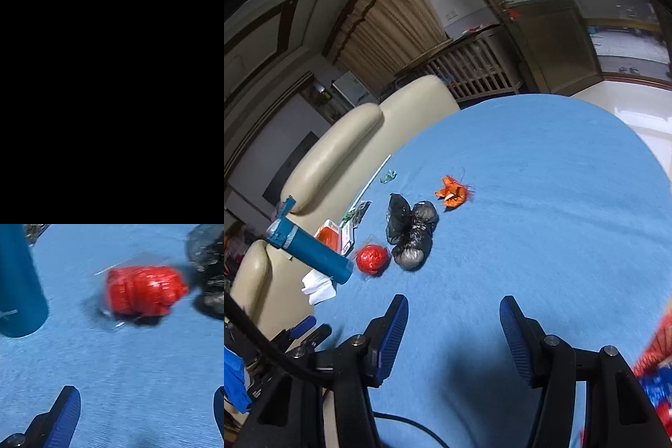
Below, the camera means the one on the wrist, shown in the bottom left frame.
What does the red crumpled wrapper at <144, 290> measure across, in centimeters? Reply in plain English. From the image, the width of the red crumpled wrapper at <144, 290> is estimated at 5.3 cm.
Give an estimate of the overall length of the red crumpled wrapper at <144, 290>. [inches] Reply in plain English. Taking its longest dimension, the red crumpled wrapper at <144, 290> measures about 3.4 in.
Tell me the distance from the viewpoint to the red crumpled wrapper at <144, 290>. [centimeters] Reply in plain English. The red crumpled wrapper at <144, 290> is at a depth of 23.4 cm.
